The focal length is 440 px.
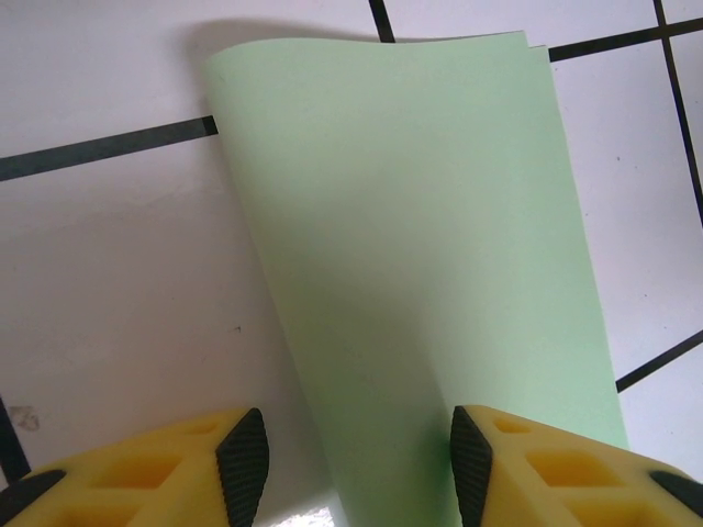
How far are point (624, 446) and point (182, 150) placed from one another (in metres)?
0.149

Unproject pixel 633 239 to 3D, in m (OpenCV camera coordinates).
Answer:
(0.088, -0.008, 0.133)

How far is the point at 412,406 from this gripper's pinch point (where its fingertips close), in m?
0.016

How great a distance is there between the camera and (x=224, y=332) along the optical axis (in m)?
0.091

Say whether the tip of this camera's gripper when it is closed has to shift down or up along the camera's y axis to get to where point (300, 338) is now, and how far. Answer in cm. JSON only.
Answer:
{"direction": "up", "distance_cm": 1.8}

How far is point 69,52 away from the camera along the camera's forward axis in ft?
0.268

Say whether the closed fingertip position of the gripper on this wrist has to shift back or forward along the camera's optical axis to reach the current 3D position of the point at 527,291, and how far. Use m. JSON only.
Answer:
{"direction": "forward", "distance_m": 0.025}

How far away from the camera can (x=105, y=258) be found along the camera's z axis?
0.084 m

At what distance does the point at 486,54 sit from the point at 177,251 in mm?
93

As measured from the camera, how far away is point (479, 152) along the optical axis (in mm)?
114

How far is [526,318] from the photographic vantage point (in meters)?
0.119

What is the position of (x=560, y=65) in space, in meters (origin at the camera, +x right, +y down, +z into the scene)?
(0.061, -0.058, 0.124)

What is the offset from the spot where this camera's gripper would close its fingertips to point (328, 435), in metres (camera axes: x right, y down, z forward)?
(-0.006, 0.004, 0.004)

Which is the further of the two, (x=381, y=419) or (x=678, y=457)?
(x=678, y=457)

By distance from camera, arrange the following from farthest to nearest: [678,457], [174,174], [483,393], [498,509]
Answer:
[678,457] > [483,393] > [174,174] > [498,509]

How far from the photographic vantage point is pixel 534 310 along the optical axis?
0.393 ft

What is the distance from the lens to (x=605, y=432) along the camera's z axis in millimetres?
129

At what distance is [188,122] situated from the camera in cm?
8.9

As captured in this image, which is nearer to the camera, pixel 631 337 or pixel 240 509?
pixel 240 509

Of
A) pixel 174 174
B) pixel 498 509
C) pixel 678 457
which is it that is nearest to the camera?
pixel 498 509

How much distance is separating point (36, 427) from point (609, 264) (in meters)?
0.148

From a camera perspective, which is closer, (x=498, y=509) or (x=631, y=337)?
(x=498, y=509)

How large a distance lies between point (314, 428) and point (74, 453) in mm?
47

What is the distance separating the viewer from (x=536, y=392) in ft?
0.394

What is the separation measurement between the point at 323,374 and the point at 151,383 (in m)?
0.036

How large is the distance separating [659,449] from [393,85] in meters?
0.139

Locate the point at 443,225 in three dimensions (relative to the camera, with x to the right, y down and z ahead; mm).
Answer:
(24, -10, 110)
